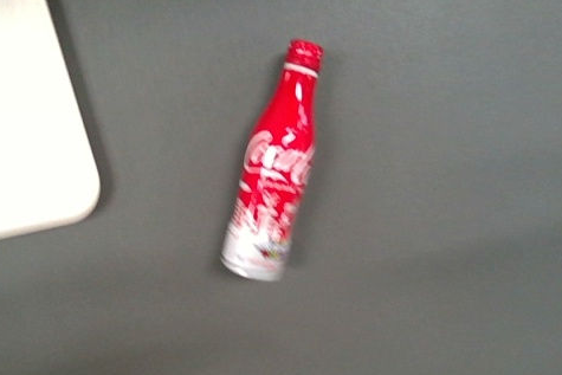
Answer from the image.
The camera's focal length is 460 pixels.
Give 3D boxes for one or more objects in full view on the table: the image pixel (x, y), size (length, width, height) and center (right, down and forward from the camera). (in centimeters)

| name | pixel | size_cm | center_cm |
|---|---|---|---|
| red Coca-Cola bottle | [278, 159] | [18.3, 5.1, 5.0] | [-0.5, -2.0, 37.8] |

